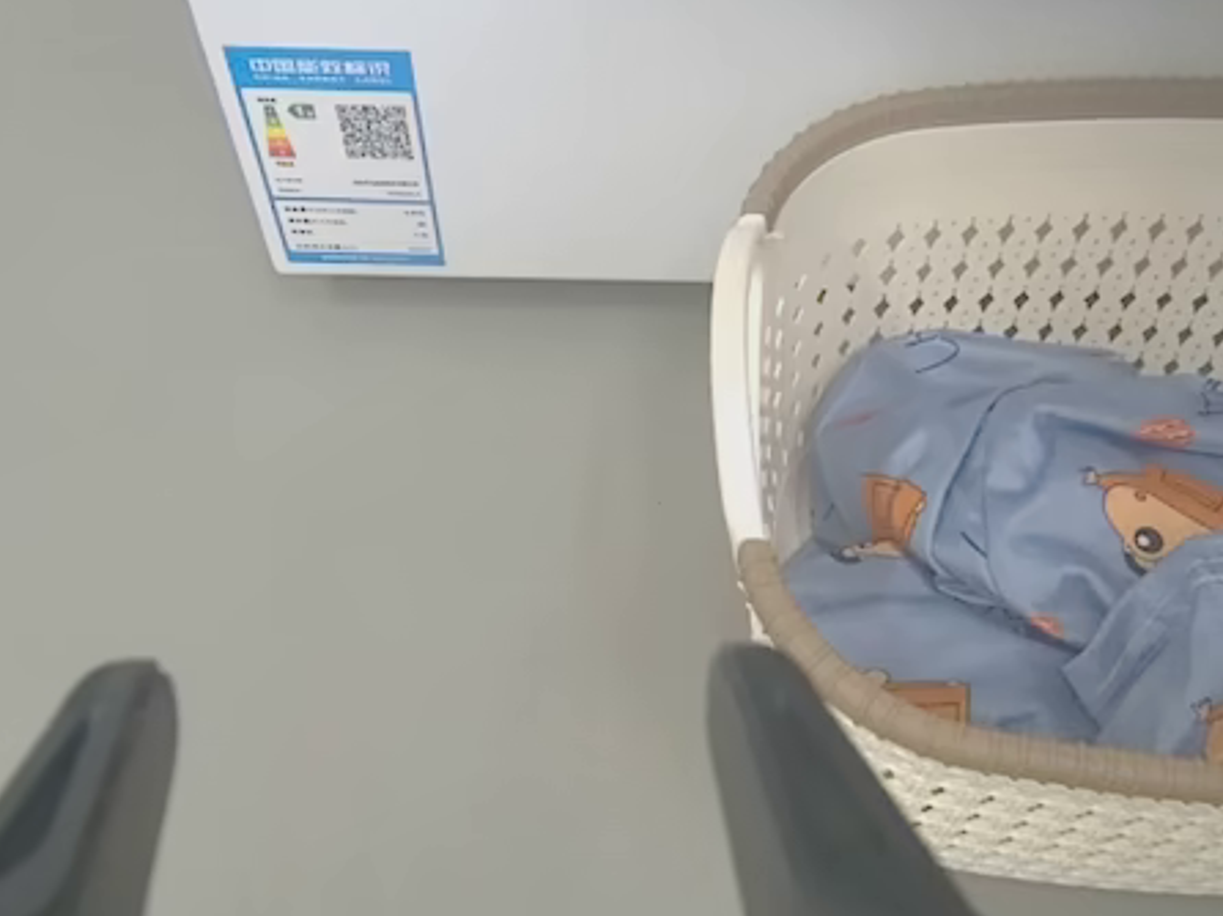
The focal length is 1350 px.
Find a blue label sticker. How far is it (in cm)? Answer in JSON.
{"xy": [330, 100], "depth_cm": 45.1}
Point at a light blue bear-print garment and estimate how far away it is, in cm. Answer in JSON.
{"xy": [1024, 462], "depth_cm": 39.3}
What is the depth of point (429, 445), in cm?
50.8
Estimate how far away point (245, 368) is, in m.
0.54
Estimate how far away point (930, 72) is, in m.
0.42
